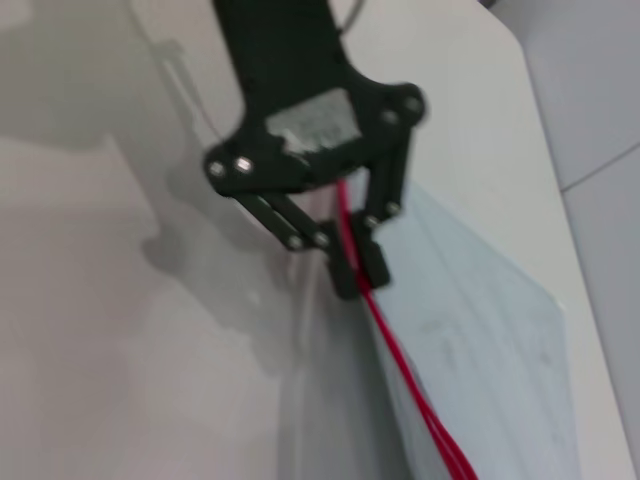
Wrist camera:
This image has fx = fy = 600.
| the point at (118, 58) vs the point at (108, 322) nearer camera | The point at (108, 322). |
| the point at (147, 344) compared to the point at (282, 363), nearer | The point at (147, 344). |
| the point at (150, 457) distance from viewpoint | 8.5 inches. |
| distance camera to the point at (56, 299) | 8.7 inches. |
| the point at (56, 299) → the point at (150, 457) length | 2.6 inches. |
